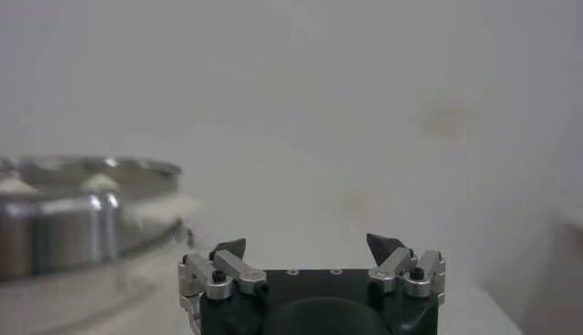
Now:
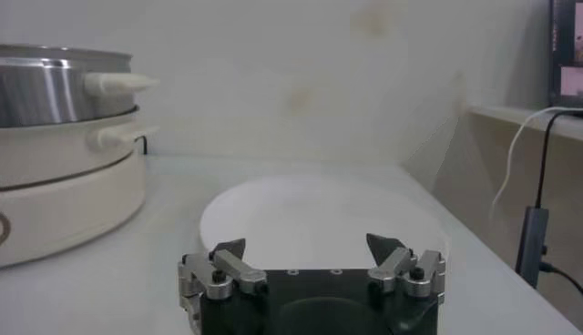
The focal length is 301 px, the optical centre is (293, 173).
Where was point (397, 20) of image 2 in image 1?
[470, 120]
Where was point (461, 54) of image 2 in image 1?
[554, 156]
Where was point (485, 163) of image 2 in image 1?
out of view
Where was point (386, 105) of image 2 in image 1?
[460, 211]
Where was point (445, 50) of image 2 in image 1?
[533, 152]
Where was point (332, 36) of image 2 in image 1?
[394, 136]
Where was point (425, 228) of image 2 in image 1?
out of view
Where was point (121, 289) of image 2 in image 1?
out of view
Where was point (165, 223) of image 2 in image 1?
out of view
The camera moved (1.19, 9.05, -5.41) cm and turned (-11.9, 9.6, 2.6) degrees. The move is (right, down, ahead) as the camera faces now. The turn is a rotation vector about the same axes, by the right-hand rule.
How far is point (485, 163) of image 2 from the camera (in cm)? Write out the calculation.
Match in image 1: out of view, so can't triangulate
Estimated depth ~ 72.1 cm
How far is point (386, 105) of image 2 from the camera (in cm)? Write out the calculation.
Match in image 1: (460, 211)
Lens distortion: small
Without the rotation = (460, 211) rotated by (11.9, -9.6, -2.6) degrees = (399, 142)
Shift in y = 142 - 105 = 37 px
Pixels from centre = 142 - 173 = -31 px
Depth = (focal length * move down - pixels from centre * move ahead) / shift = (301 * 9.05 - (-31) * (-5.41)) / 37 = (2724.05 - 167.71) / 37 = 2556.34 / 37 = 69.1 cm
